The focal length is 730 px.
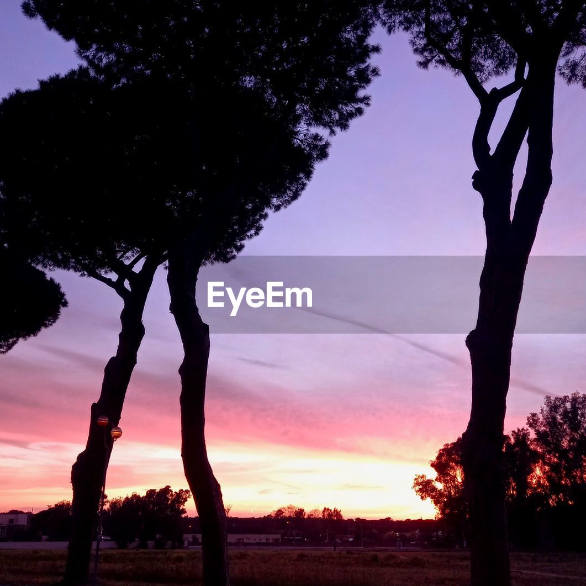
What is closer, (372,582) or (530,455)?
(372,582)

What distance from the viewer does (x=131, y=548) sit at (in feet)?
218

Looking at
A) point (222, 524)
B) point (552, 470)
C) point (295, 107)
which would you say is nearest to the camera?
point (222, 524)

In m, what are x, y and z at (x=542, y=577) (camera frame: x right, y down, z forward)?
(8.03, 9.15, 23.45)

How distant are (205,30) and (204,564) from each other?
991cm

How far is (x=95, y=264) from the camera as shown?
1831cm

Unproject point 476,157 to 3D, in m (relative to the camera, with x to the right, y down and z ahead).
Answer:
(2.90, -2.13, 11.50)

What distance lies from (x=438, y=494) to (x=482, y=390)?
65854 millimetres

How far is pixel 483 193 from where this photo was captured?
11157 millimetres

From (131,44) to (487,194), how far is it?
25.4 feet

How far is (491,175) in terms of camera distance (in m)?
11.1

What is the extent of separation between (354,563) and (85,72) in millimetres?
26212

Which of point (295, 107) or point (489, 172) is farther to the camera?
point (295, 107)

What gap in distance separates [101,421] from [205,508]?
3.77 metres

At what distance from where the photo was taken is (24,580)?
56.1ft

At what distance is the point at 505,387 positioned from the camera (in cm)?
984

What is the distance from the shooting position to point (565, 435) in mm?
60518

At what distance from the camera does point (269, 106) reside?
15.7 m

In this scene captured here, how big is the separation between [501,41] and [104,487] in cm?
1246

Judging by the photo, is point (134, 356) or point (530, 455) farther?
point (530, 455)

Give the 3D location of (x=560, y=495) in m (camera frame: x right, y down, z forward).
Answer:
(21.04, 15.95, 57.41)

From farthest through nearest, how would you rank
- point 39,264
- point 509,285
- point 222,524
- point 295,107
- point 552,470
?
1. point 552,470
2. point 39,264
3. point 295,107
4. point 222,524
5. point 509,285

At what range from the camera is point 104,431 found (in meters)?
16.0
